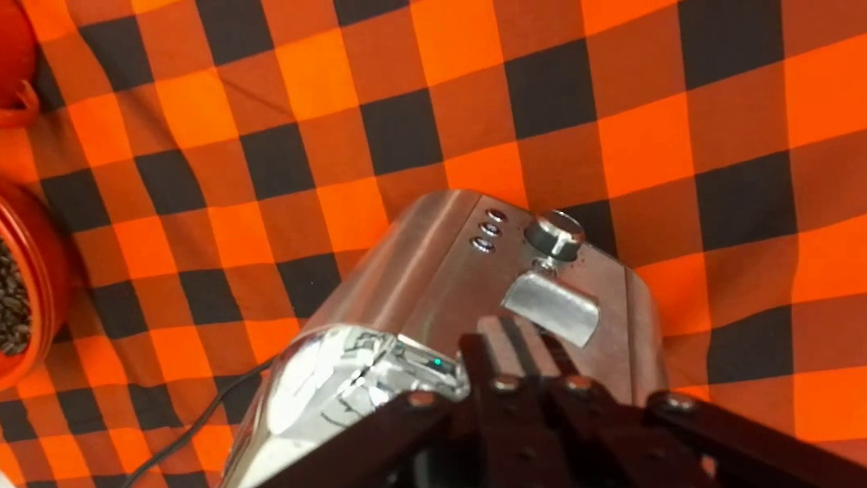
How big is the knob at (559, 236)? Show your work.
True span: about 2.5 cm
Edge pixels: (531, 222), (580, 246)
Span in the image = sqrt((580 - 531)^2 + (246 - 222)^2) = 55 px
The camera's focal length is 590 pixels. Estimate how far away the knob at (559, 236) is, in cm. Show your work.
Depth = focal length * true span / span in the image = 590 * 2.5 / 55 = 26.8 cm
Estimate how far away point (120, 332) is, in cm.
45.3
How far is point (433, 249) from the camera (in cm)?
24.1
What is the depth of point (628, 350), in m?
0.225
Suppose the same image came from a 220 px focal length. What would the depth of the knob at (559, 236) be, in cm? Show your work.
Depth = focal length * true span / span in the image = 220 * 2.5 / 55 = 10.0 cm
